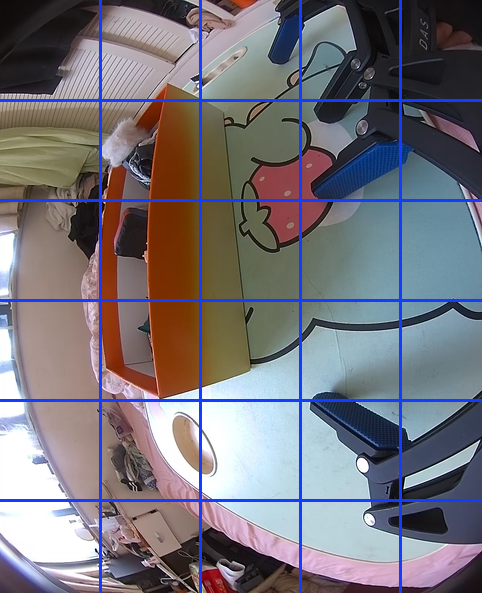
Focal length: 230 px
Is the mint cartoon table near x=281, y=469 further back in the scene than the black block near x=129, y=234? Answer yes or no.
no
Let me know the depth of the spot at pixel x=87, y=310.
73.3 cm
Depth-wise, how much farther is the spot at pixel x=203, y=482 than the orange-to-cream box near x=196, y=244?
6.7 cm
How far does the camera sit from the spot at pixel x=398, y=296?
9.1 cm
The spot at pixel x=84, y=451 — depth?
81.9 cm
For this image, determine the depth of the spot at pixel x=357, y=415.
8.0 cm
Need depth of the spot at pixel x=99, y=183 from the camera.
89.7 cm
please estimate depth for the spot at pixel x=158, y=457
78.4 cm
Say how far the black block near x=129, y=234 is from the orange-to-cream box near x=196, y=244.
8.1 cm
